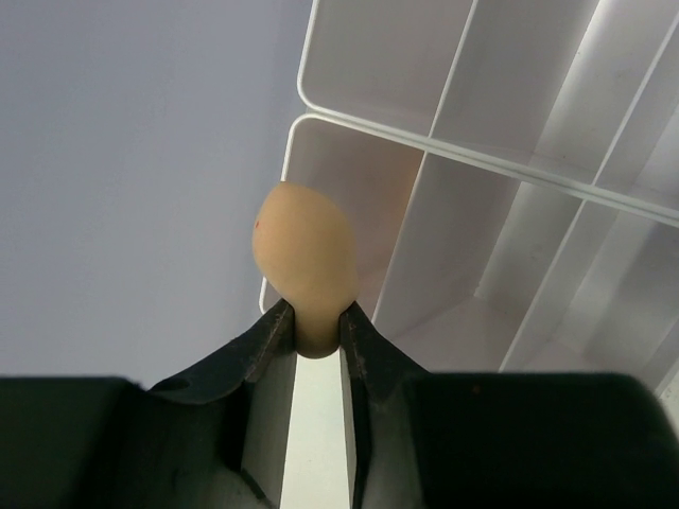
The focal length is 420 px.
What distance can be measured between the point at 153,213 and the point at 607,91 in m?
0.282

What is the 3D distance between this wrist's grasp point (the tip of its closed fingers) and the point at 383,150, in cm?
8.9

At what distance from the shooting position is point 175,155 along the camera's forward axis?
287 millimetres

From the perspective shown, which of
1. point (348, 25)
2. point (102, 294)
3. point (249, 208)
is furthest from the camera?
point (249, 208)

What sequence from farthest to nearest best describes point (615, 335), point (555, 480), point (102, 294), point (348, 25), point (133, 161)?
point (102, 294)
point (133, 161)
point (615, 335)
point (348, 25)
point (555, 480)

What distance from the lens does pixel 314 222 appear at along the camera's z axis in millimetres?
126

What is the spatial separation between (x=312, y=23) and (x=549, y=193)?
0.501 feet

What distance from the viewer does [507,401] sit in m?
0.033

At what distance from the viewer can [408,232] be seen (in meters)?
0.164

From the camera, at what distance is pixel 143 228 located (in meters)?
0.293

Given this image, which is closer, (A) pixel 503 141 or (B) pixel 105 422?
(B) pixel 105 422

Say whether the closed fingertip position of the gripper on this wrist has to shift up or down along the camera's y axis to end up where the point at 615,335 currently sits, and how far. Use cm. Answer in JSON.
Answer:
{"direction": "down", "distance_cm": 2.1}

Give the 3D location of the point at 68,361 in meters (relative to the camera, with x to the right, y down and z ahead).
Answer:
(-0.189, 0.071, 0.291)

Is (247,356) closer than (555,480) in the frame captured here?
No

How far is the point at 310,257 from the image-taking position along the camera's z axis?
125 millimetres

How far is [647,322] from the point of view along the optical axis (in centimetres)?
20.2

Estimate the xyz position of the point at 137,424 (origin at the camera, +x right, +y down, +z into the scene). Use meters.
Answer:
(-0.020, 0.016, 0.041)

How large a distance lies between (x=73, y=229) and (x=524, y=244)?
0.893 feet

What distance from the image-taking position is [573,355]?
8.76 inches

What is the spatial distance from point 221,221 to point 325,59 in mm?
214

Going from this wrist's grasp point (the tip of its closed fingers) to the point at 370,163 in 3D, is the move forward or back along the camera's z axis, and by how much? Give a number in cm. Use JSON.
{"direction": "forward", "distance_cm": 4.7}

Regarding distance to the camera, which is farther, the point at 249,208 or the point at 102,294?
the point at 249,208

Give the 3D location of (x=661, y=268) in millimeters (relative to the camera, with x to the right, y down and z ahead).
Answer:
(155, 4, 194)

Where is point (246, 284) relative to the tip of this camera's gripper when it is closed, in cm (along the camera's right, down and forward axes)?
(-7.9, 0.6, 25.0)

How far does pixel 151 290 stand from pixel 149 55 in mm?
166

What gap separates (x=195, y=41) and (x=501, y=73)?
0.653 feet

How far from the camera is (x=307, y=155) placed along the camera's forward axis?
16.9 centimetres
